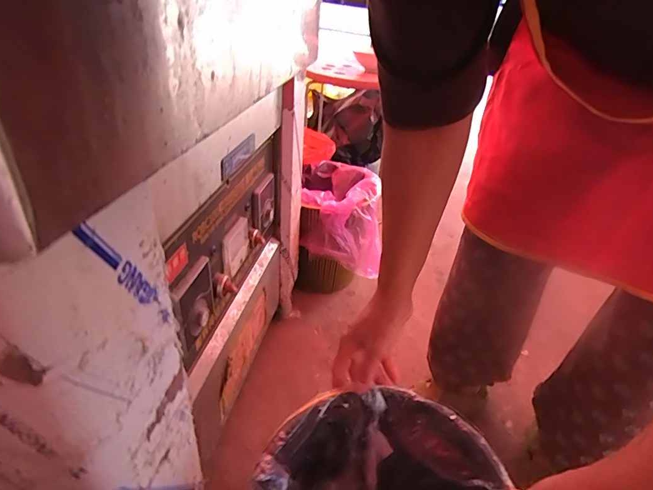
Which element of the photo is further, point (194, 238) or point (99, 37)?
point (194, 238)

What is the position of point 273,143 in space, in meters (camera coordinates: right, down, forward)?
(-0.081, -0.158, 0.626)

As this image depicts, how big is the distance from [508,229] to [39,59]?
45.2 centimetres

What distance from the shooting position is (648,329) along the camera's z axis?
1.289 ft

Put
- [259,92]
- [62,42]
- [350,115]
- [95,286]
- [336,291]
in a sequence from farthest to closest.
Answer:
[350,115] → [336,291] → [259,92] → [95,286] → [62,42]

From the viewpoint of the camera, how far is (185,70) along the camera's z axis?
0.258m

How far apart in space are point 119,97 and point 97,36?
0.099ft

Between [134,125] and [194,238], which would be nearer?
[134,125]

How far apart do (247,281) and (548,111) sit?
467mm

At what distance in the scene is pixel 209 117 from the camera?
31.0 cm

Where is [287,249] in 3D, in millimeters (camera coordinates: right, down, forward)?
(-74, 8, 773)

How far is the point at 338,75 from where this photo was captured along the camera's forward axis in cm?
120.4

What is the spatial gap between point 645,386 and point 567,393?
103mm

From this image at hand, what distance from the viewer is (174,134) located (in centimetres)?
26.1

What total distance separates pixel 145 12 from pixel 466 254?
1.629 ft

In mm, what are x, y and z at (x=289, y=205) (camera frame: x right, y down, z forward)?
(-65, -70, 722)

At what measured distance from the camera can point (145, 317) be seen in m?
0.296

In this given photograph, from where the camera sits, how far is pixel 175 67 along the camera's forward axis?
0.247m

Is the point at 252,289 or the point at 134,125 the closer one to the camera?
the point at 134,125

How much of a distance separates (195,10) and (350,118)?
1.393 meters

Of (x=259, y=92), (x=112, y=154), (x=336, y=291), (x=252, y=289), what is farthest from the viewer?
(x=336, y=291)

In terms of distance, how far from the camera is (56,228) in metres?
0.181

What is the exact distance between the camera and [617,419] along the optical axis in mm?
450
